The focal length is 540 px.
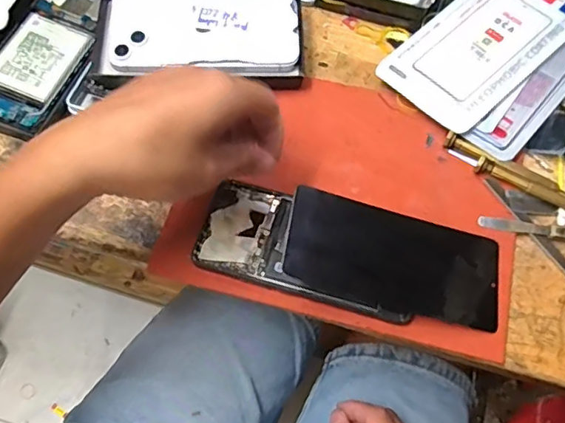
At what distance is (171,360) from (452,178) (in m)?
0.279

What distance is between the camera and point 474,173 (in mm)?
426

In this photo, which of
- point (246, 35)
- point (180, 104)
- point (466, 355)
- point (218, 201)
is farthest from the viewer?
point (246, 35)

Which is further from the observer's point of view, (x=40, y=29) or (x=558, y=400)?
(x=558, y=400)

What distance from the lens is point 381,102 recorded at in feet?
1.505

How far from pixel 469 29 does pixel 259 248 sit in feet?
0.856

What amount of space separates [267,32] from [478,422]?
28.89 inches

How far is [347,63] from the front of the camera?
1.584 ft

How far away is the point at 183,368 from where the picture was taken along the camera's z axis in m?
0.465

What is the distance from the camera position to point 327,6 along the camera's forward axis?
1.655ft

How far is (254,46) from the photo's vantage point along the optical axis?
460 mm

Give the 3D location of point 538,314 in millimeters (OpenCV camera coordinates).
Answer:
(178, 72, 384)

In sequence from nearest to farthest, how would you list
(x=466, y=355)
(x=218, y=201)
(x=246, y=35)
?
(x=466, y=355) < (x=218, y=201) < (x=246, y=35)

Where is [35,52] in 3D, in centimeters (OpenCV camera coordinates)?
(-21.3, -13.7, 46.5)

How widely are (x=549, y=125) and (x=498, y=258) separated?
0.414 feet

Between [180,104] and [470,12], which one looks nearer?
[180,104]

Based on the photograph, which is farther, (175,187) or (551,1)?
(551,1)

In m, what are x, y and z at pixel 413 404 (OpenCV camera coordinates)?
(0.111, 0.166, 0.466)

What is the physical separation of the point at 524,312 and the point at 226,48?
310 millimetres

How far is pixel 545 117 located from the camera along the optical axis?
1.427ft

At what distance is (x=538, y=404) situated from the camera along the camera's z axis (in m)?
0.861

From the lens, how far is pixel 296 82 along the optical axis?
45.7 centimetres

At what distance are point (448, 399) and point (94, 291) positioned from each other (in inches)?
31.71
